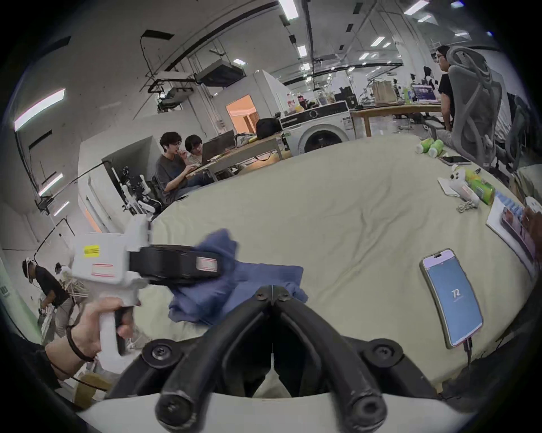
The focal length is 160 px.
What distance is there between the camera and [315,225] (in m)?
0.362

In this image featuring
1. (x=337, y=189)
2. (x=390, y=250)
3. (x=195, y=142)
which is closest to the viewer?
(x=390, y=250)

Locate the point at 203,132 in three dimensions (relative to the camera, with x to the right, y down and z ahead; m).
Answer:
(-2.694, -3.355, 5.489)

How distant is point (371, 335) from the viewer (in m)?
0.139

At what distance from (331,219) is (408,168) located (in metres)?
0.360

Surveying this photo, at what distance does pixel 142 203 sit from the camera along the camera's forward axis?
2.563 metres

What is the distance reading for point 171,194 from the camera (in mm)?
1595

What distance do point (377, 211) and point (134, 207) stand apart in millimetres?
3809

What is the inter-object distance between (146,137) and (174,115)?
158.9 cm

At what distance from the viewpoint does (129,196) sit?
238.0cm

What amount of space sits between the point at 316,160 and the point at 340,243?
61.5cm

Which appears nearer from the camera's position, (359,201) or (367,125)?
(359,201)

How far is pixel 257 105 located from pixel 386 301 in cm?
667.5

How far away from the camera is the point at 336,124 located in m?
1.106

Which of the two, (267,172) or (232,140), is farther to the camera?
(232,140)

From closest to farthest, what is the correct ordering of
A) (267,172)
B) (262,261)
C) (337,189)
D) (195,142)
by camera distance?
(262,261)
(337,189)
(267,172)
(195,142)

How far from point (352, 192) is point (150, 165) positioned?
19.935 ft

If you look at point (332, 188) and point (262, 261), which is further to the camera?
point (332, 188)

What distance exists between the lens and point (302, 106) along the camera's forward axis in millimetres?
1233

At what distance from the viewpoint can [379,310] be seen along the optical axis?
16.2cm

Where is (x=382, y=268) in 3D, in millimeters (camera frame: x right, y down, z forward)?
(179, 82, 209)

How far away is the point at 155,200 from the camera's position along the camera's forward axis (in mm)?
2759

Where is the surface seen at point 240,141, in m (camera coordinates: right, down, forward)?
(-0.302, -0.736, 1.448)
